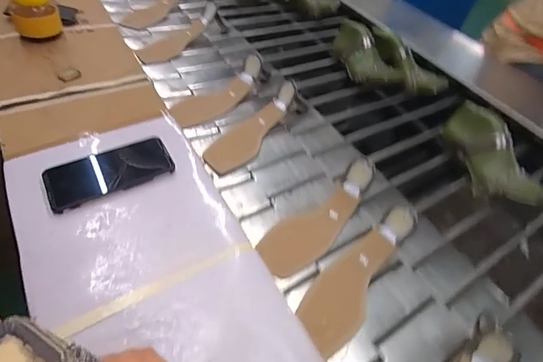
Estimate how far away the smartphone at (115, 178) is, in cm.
51.1
